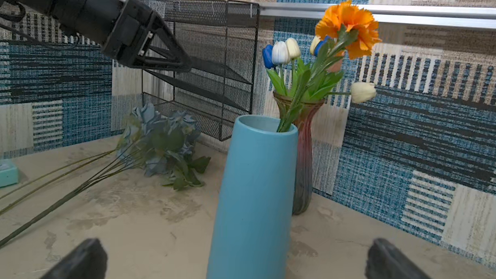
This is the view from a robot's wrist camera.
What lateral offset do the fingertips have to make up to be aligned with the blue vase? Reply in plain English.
Seen from the wrist camera, the blue vase is offset from the fingertips by 2.0 cm to the right.
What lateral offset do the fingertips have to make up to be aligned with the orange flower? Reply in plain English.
Seen from the wrist camera, the orange flower is offset from the fingertips by 13.6 cm to the right.
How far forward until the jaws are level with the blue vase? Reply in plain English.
The along-axis distance from the fingertips to the blue vase works out to 14.0 cm.
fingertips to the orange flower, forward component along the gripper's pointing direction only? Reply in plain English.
The along-axis distance from the fingertips to the orange flower works out to 27.1 cm.
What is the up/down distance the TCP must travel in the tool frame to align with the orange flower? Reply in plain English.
The TCP, moving up or down in the tool frame to center on the orange flower, needs to go 2.7 cm up.
